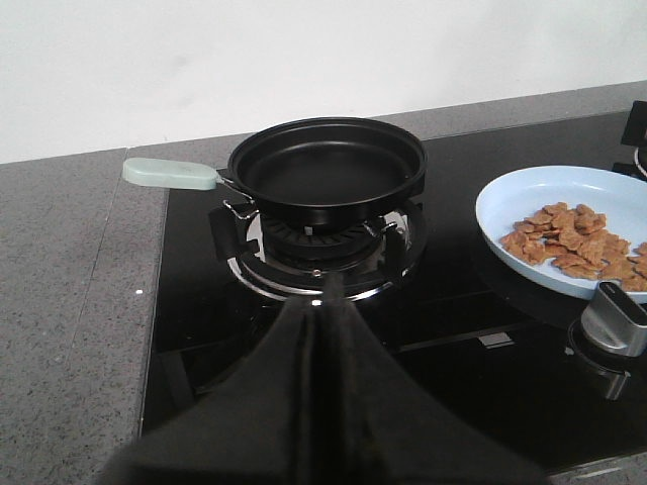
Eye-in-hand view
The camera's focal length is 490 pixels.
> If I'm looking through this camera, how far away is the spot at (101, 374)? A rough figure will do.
About 35 cm
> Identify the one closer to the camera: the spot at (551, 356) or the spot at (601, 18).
The spot at (551, 356)
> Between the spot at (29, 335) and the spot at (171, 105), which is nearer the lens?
The spot at (29, 335)
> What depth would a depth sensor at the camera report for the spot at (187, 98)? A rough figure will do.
About 64 cm
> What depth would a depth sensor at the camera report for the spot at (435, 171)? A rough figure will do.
About 56 cm
